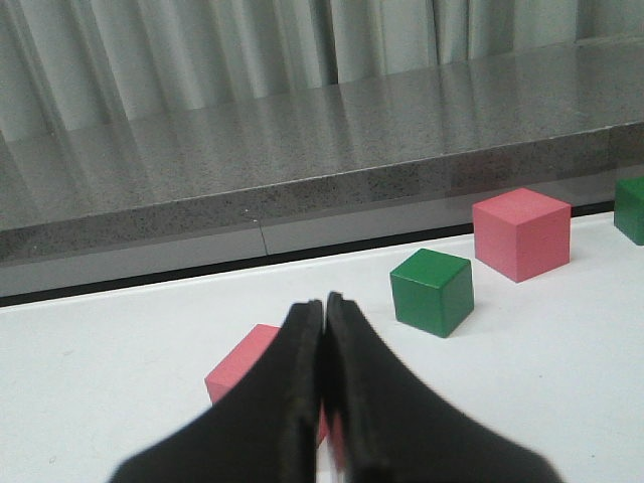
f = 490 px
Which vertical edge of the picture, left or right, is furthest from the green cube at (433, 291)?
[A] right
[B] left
[B]

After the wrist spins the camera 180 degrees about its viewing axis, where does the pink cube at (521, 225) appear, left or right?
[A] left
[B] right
[A]

